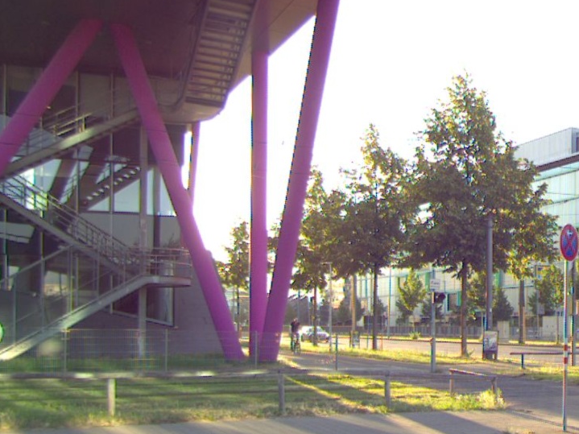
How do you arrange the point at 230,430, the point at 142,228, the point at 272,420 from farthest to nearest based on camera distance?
the point at 142,228 → the point at 272,420 → the point at 230,430

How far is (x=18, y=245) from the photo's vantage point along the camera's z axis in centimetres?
3627

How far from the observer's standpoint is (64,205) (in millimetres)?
36459

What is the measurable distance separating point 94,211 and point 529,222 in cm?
1932

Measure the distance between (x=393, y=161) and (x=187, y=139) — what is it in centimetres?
1189

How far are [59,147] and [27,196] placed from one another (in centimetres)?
548

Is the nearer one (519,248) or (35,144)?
(35,144)

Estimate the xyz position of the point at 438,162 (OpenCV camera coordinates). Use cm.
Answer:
(679, -247, 3621)

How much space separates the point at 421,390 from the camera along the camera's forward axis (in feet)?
58.9

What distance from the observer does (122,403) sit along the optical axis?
15138 millimetres

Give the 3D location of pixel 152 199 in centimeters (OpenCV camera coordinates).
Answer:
(-569, -61, 3694)

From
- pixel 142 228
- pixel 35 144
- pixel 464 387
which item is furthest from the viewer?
pixel 142 228

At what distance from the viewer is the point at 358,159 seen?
49711mm

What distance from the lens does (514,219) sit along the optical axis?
35.6 metres

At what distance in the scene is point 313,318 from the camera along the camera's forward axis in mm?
57313

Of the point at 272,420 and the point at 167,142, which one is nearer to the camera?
the point at 272,420

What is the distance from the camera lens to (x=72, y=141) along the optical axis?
108 ft

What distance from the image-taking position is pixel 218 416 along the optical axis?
12.7m

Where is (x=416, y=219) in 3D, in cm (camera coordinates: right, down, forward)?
(641, 4, 4003)

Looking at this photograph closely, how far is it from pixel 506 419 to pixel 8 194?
24.5 metres

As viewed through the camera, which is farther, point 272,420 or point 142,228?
point 142,228

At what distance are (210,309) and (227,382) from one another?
11988 mm

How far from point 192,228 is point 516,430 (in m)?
22.0
